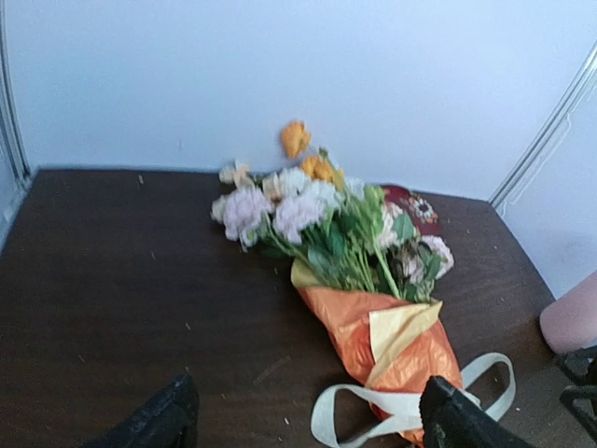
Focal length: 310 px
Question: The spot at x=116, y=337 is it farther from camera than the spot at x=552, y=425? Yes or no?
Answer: No.

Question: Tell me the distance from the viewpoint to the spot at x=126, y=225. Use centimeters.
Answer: 39.3 centimeters.

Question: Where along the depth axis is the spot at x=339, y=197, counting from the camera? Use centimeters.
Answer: 48.7 centimeters.

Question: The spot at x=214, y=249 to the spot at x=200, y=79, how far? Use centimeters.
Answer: 25.6 centimeters.

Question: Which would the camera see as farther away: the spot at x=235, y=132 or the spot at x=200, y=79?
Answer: The spot at x=235, y=132.

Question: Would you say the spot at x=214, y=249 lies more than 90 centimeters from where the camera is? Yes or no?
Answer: No.

